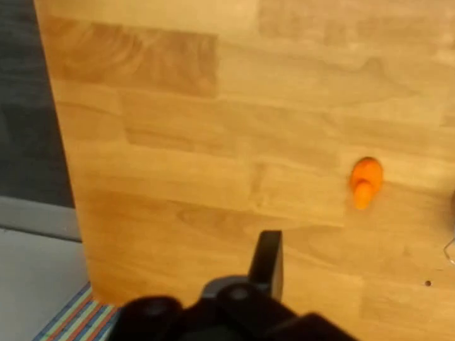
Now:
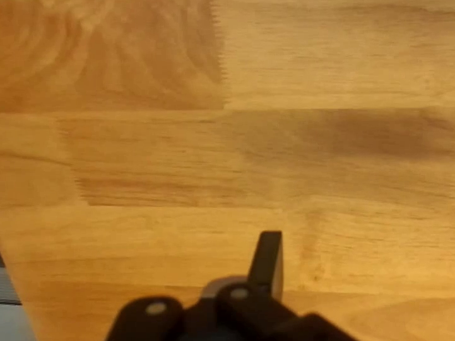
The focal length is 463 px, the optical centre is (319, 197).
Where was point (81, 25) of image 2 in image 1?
[142, 42]
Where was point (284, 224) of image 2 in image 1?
[243, 169]
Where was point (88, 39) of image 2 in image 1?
[144, 50]
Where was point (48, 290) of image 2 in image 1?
[94, 195]
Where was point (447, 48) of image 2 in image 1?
[336, 83]
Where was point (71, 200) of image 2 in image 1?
[119, 140]
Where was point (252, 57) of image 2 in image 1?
[234, 73]
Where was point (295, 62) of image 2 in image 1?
[257, 79]
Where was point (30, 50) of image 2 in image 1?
[111, 51]
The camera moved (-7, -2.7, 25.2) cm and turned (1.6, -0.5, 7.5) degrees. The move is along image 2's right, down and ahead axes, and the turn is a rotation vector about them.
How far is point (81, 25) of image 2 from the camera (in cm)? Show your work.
In image 1: (142, 42)
Lens distortion: small
Without the rotation = (142, 42) rotated by (-1.6, 0.5, -7.5) degrees = (130, 80)
Shift in y = 80 − 25 = 55 px
Pixels from centre = 80 − 197 = -117 px
Depth = (focal length × move down − pixels from centre × move ahead) / shift = (463 × (-2.7) − (-117) × 25.2) / 55 = (-1250.1 − (-2948.4)) / 55 = 1698.3 / 55 = 30.9 cm
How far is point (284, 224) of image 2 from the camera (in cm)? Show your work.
In image 1: (243, 169)
Lens distortion: small
Without the rotation = (243, 169) rotated by (-1.6, 0.5, -7.5) degrees = (245, 192)
Shift in x = 245 − 284 = -39 px
Pixels from centre = 245 − 319 = -74 px
Depth = (focal length × move right − pixels from centre × move ahead) / shift = (463 × (-7) − (-74) × 25.2) / (-39) = (-3241 − (-1864.8)) / (-39) = -1376.2 / (-39) = 35.3 cm
